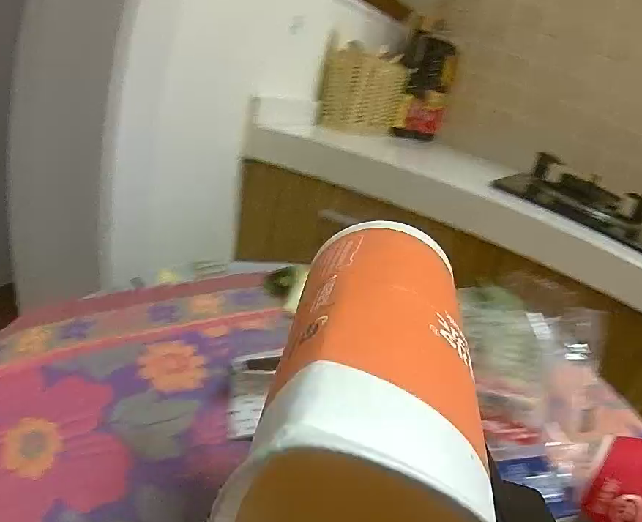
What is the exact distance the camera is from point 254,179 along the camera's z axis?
2.227ft

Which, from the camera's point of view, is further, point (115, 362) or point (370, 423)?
point (115, 362)

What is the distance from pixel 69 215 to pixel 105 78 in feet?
0.623

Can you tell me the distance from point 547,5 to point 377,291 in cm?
111.6

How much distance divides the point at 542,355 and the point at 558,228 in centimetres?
27.9

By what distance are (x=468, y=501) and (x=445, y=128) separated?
1.120 m

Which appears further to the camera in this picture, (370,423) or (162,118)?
(162,118)

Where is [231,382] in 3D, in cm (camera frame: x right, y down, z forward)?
(-6.2, 8.0, 29.2)

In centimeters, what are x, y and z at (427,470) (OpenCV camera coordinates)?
(1.5, 2.9, 5.6)

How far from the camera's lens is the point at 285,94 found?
695mm

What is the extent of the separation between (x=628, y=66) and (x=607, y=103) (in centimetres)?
11.3

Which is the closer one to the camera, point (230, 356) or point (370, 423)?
point (370, 423)

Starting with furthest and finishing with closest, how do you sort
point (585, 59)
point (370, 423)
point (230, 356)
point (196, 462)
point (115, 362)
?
point (585, 59), point (230, 356), point (115, 362), point (196, 462), point (370, 423)

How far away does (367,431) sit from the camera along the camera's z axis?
5.9 cm

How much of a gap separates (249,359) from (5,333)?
20.4 centimetres

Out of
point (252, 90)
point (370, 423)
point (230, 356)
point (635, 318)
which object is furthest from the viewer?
point (252, 90)

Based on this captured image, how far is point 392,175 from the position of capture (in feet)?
1.832

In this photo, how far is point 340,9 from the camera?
0.707 metres

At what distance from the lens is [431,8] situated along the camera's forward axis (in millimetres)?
1000

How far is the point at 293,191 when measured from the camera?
25.54 inches

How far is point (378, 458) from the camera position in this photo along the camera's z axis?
5.6 centimetres

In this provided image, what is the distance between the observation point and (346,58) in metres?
0.712

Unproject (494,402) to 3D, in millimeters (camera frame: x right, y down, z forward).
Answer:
(99, 79, 234)
